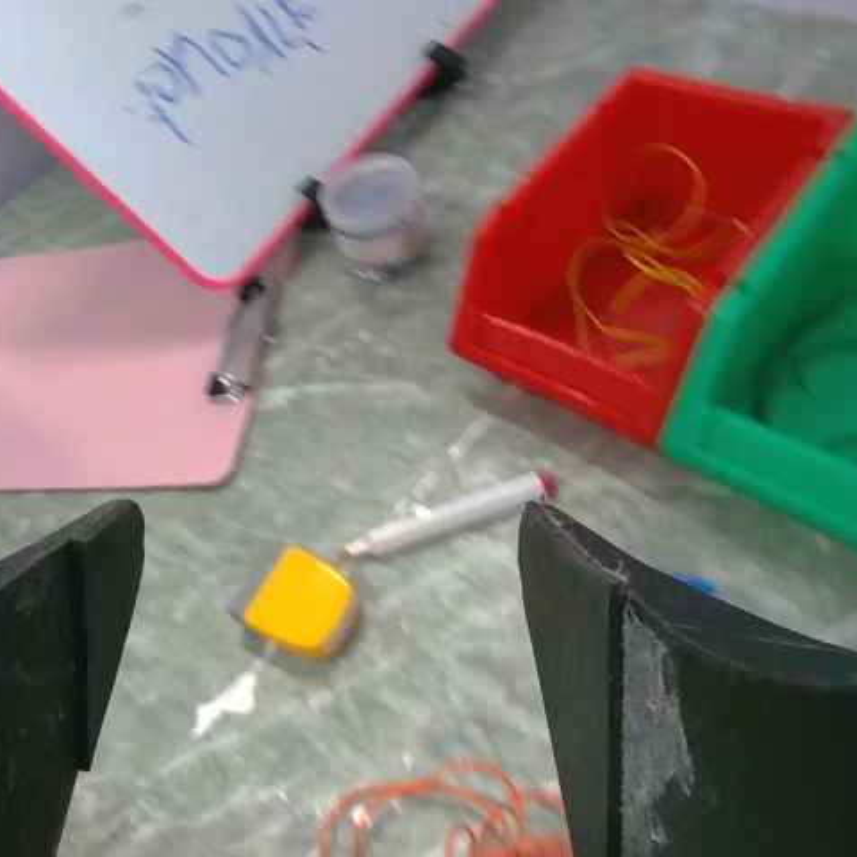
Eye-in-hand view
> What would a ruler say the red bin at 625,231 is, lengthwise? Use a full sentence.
From one end to the other, the red bin at 625,231 is roughly 7.3 inches.
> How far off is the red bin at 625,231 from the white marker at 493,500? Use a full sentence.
Taking depth into account, the white marker at 493,500 and the red bin at 625,231 are 7.7 inches apart.
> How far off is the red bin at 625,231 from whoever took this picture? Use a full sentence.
From where the picture was taken, the red bin at 625,231 is about 18.0 inches away.
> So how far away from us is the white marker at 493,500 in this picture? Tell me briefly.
The white marker at 493,500 sits 14.7 inches from the camera.
